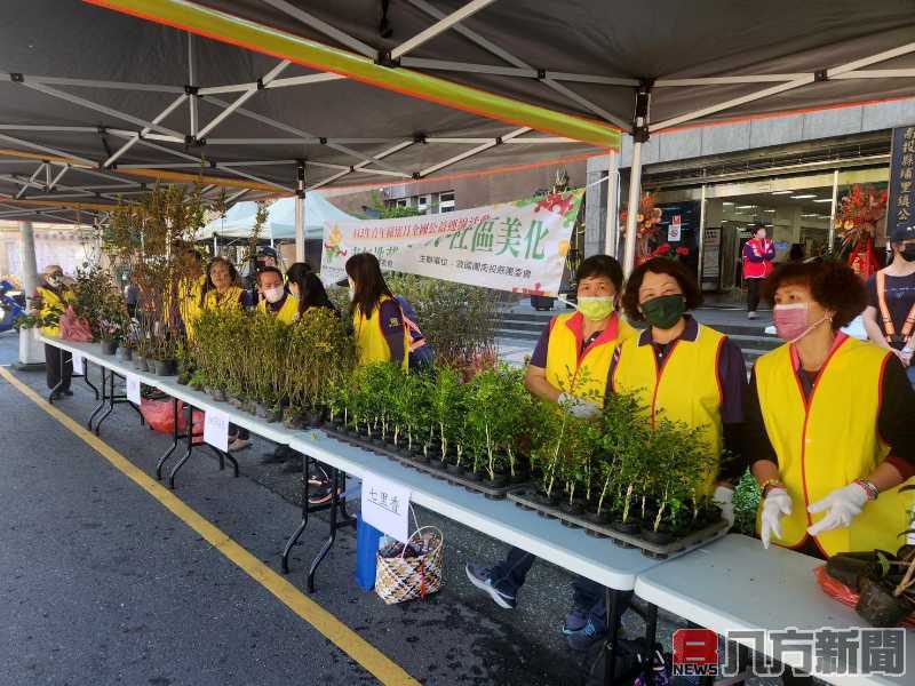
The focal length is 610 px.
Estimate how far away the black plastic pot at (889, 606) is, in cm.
128.2
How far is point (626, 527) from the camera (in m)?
1.702
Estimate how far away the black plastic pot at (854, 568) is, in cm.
140.8
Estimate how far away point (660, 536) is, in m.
1.634
